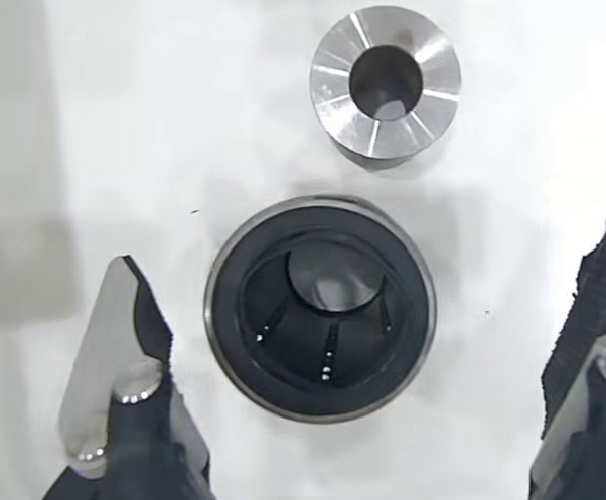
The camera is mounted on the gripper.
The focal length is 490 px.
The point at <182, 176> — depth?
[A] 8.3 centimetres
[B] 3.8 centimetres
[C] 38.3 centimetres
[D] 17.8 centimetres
[D] 17.8 centimetres
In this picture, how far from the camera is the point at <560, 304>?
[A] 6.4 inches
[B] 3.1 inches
[A] 6.4 inches
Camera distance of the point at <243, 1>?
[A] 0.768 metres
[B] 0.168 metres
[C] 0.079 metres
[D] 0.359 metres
[B] 0.168 metres
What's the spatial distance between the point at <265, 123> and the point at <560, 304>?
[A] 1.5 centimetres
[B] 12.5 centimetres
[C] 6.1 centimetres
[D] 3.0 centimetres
[B] 12.5 centimetres
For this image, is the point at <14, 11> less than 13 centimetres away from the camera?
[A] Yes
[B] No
[B] No
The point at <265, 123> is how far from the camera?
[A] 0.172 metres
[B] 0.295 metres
[A] 0.172 metres
